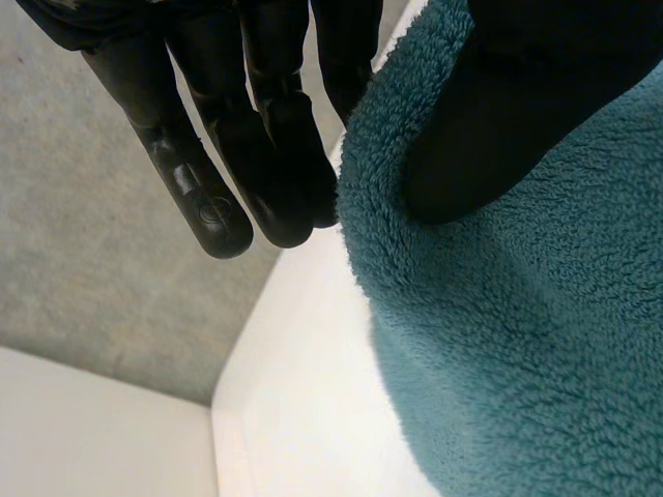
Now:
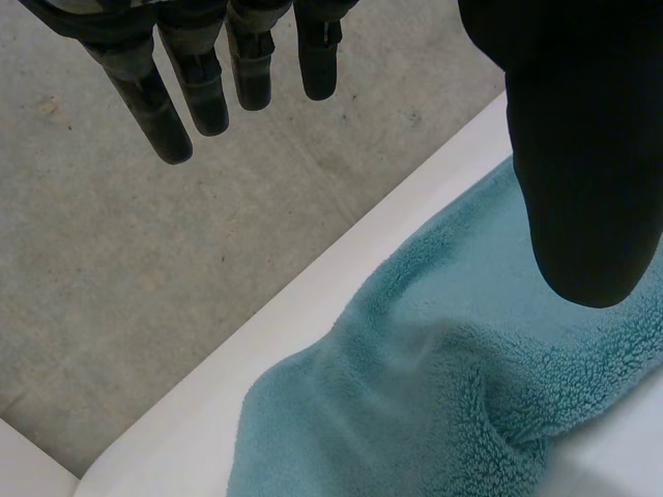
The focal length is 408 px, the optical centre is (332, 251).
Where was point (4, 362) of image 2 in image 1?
[90, 330]
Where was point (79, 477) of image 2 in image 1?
[208, 404]
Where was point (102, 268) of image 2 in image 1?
[134, 207]
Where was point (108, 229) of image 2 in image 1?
[120, 163]
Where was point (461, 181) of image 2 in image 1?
out of view
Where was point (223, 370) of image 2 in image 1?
[302, 263]
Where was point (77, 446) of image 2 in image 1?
[193, 381]
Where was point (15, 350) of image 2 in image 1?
[93, 316]
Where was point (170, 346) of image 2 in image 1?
[237, 262]
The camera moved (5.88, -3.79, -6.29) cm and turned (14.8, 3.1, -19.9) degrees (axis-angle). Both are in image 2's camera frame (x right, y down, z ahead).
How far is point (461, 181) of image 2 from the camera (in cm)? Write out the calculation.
Same point in image 1: out of view, so can't triangulate
Depth ≈ 53.5 cm
